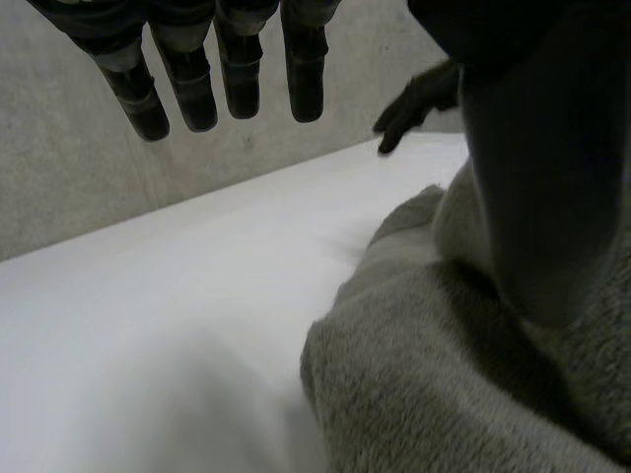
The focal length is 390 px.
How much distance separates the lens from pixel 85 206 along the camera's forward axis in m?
0.622

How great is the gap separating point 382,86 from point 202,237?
0.639 meters

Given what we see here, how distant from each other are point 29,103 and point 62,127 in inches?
1.90

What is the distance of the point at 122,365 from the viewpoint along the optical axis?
34.3cm

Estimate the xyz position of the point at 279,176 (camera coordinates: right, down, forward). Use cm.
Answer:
(-7.5, -12.9, 79.1)

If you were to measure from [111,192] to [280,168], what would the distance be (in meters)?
0.336

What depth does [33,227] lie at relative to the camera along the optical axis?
58.4cm

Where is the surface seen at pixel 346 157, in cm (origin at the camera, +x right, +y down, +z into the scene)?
(6.8, -18.6, 86.9)

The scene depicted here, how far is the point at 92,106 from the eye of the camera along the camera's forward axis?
59.8 centimetres

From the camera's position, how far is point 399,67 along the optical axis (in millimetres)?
981

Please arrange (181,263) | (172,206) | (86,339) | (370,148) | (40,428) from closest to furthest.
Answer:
(40,428) < (86,339) < (181,263) < (172,206) < (370,148)

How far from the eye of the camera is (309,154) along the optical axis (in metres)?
0.876

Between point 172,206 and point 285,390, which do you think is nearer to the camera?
point 285,390

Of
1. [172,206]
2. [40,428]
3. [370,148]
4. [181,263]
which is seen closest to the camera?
[40,428]

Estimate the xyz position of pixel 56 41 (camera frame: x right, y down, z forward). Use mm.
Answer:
(-374, -286, 553)

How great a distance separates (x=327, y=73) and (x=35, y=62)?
53.9 cm

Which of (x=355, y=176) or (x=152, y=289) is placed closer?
(x=152, y=289)

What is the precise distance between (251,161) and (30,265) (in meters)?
0.420

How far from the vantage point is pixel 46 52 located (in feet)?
1.803

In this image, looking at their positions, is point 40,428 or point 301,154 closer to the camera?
point 40,428

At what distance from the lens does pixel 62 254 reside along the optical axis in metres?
0.559

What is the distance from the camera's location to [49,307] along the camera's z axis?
43.4cm

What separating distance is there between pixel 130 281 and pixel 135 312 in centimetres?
7.5
